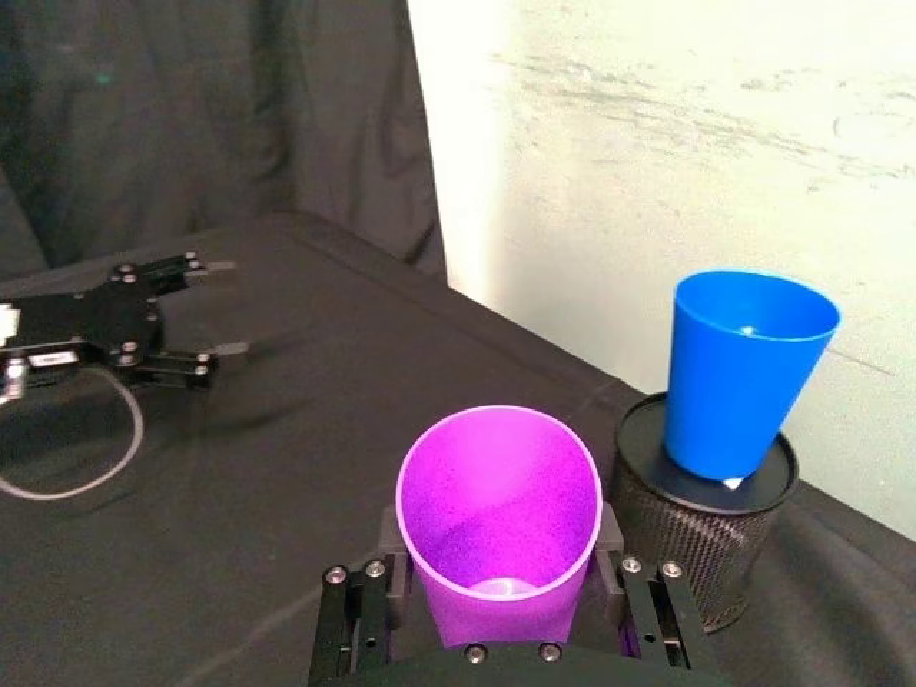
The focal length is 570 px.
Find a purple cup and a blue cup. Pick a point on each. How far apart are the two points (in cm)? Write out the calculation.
Purple cup: at (497, 501), depth ≈ 17.6 cm
Blue cup: at (717, 407), depth ≈ 23.3 cm
Gap across the image ≈ 9.9 cm
Depth gap = 23.3 − 17.6 = 5.7 cm
Distance = √(gap across the image² + depth gap²) = √(9.9² + 5.7²) = 11.4 cm
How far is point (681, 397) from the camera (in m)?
0.25
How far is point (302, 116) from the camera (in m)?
0.80
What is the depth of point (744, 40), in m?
0.55
